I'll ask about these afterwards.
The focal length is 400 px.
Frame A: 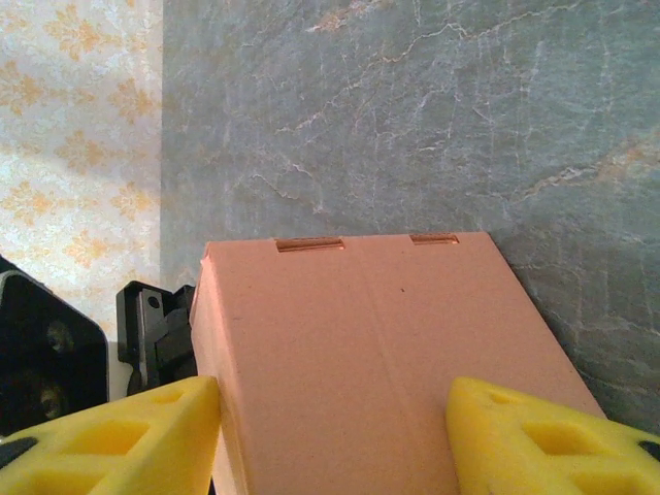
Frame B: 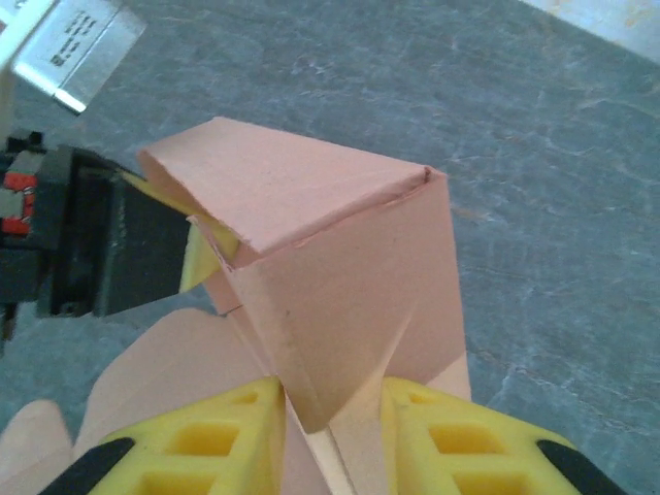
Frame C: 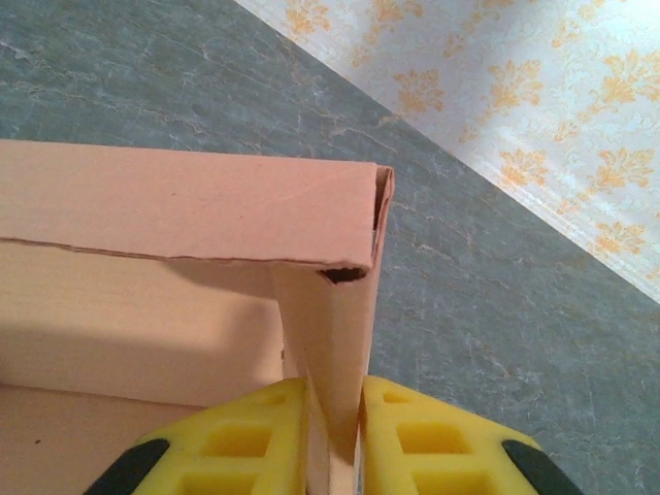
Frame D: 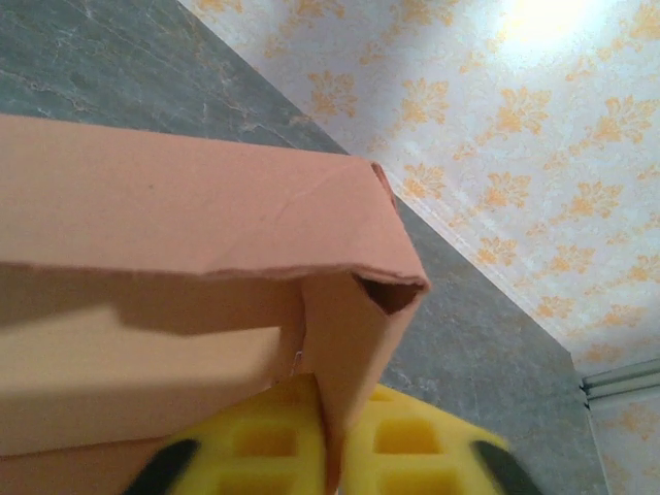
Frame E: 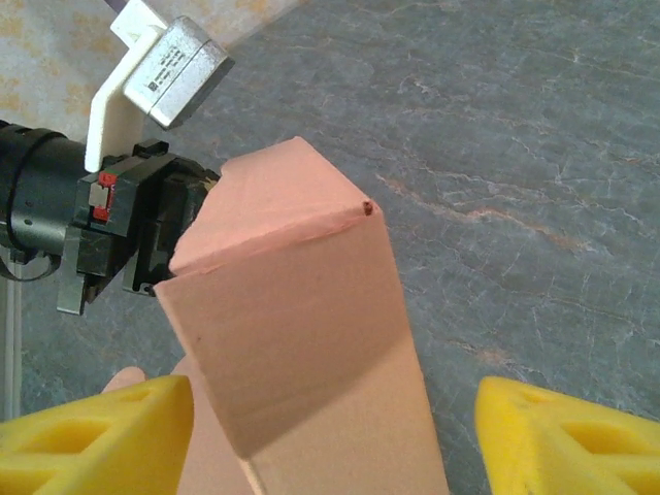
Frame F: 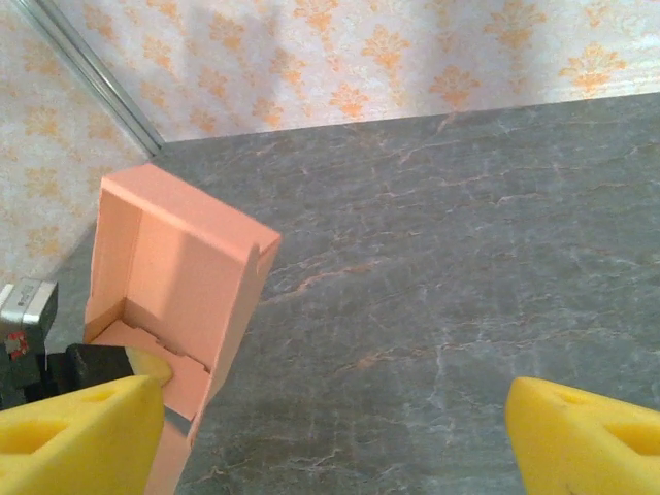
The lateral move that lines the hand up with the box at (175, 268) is 10.9 cm left.
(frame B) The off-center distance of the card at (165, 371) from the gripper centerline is 11.4 cm left.
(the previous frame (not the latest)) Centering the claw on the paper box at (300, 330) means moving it 0.6 cm left and 2.6 cm up.
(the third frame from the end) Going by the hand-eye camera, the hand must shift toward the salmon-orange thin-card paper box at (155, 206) up.
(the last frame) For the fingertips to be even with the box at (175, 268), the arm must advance 17.1 cm.
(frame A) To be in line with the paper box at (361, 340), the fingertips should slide 0.6 cm right.
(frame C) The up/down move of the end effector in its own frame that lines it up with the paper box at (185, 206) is 4.6 cm up.
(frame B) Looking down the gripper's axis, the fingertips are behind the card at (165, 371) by 13.7 cm.
